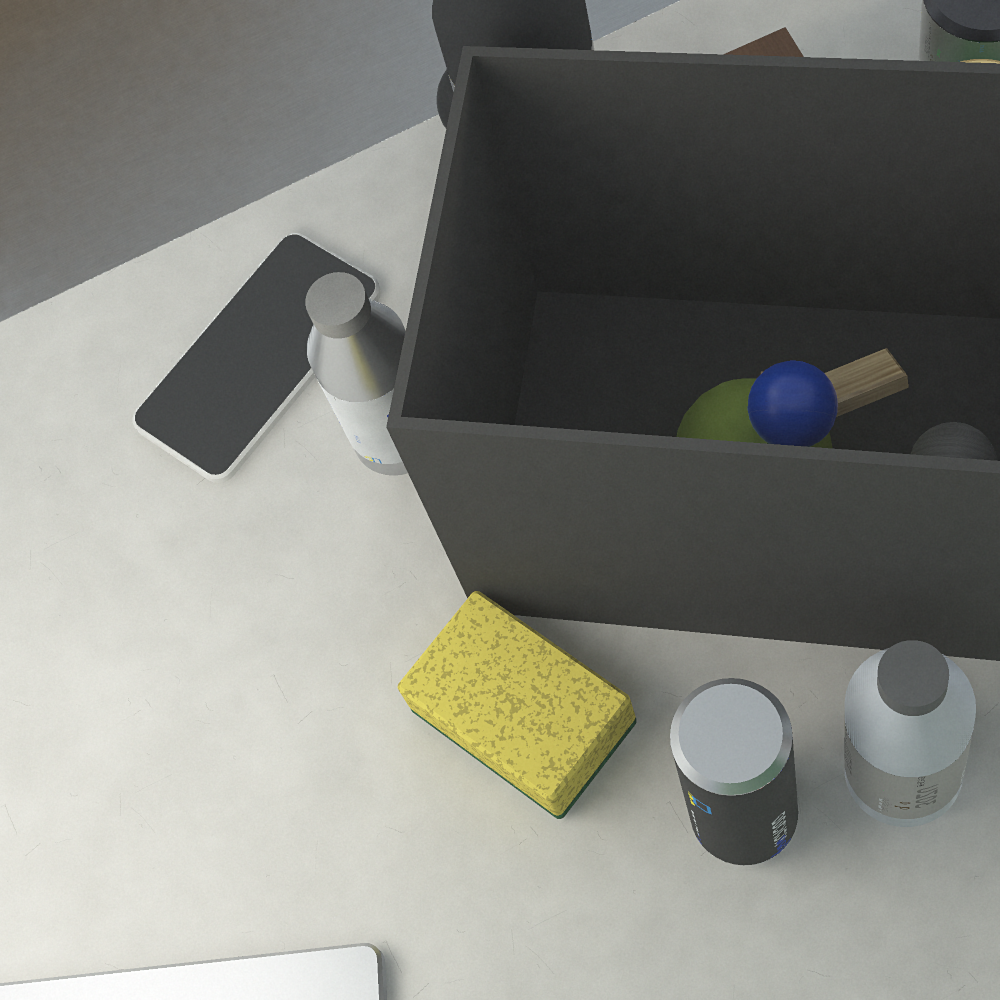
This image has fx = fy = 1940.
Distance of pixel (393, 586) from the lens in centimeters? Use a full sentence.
Seen from the camera, pixel (393, 586) lies at a depth of 104.2 centimetres.
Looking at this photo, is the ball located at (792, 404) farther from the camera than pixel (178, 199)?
no
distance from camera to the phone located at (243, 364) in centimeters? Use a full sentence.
The phone located at (243, 364) is at a depth of 110.5 centimetres.
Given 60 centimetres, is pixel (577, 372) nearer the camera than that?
no
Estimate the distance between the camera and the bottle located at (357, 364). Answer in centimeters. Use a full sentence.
The range from the camera to the bottle located at (357, 364) is 96.7 centimetres.
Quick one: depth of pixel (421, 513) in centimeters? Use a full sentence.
The distance from the camera to pixel (421, 513) is 105.8 centimetres.
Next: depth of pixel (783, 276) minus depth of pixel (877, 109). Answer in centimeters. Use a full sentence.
Along the optical axis, pixel (783, 276) is offset behind pixel (877, 109) by 14.9 centimetres.
